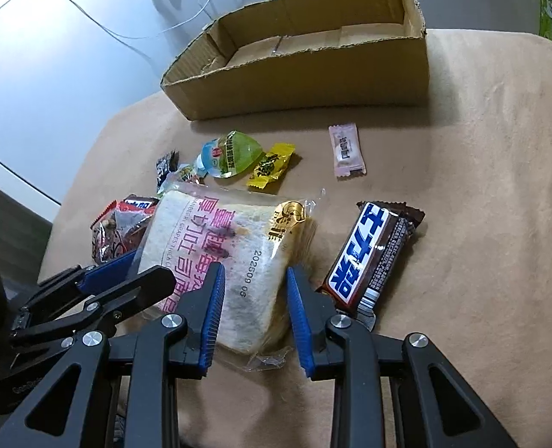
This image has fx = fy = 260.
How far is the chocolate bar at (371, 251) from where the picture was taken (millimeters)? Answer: ~131 mm
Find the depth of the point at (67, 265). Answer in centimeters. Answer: ~27.4 cm
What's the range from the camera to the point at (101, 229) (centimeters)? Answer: ~21.0 cm
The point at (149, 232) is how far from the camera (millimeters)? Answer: ~167 mm
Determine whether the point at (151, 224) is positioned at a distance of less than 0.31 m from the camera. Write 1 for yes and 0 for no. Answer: 1
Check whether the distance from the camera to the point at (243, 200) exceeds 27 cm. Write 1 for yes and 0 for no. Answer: 0
